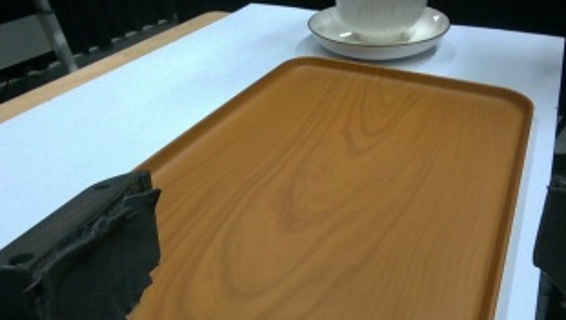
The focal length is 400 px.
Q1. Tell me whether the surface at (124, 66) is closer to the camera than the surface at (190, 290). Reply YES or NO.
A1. NO

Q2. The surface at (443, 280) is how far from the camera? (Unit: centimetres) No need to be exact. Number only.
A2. 22

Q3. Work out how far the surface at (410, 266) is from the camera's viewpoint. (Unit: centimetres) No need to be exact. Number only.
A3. 23

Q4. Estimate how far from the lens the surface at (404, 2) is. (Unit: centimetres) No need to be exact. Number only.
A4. 46

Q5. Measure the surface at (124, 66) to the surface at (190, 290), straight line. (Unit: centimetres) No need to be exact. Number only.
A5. 40

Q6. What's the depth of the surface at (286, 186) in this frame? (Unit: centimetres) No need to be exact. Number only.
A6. 30

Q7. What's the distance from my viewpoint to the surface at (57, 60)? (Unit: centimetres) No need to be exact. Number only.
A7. 195

